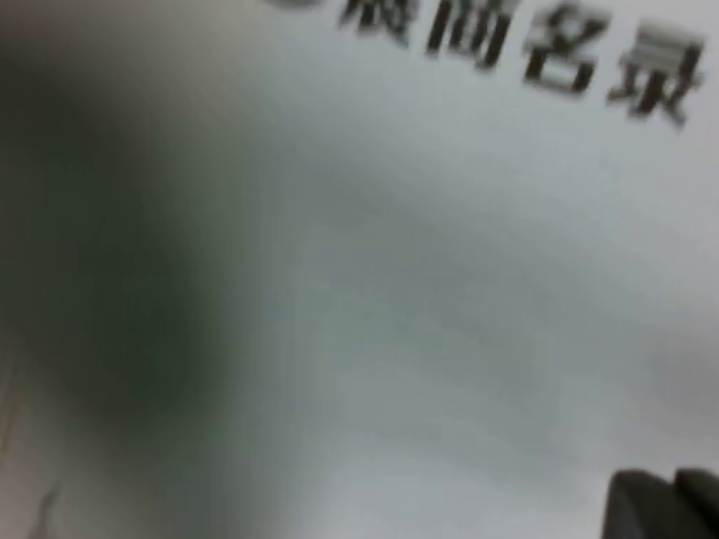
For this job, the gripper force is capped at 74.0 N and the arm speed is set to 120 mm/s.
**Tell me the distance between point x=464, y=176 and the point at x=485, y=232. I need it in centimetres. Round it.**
Close to 1 cm.

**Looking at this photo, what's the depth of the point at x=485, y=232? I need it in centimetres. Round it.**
Its depth is about 15 cm.

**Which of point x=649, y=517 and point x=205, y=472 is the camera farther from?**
That would be point x=205, y=472.

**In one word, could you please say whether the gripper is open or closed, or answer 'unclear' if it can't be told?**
Unclear

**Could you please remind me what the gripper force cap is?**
74.0 N

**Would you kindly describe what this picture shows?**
It is a blurry close-up of a pale surface with dark printing at the top, a dark greenish blur on the left and a dark object in the bottom right corner.

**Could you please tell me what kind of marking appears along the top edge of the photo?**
There is a row of dark printed Chinese characters on a pale surface.

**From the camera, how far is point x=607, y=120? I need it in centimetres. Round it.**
Somewhere near 14 cm.

